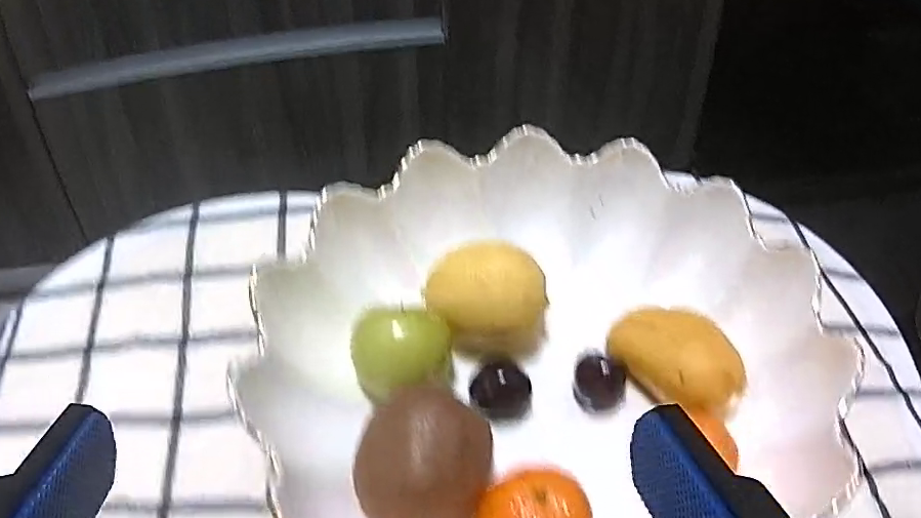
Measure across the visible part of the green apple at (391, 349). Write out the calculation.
Physical span ≈ 4.7 cm
Opposite edges: (352, 361), (449, 332)
Apparent span = √((449 - 352)² + (361 - 332)²) = 101 px
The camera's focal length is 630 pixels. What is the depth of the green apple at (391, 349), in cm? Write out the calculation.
Depth = focal length · physical span / apparent span = 630 · 4.7 / 101 = 29.3 cm
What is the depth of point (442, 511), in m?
0.23
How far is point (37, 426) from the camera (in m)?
0.31
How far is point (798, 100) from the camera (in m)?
0.63
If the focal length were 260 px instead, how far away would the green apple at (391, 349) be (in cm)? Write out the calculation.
Depth = focal length · physical span / apparent span = 260 · 4.7 / 101 = 12.1 cm
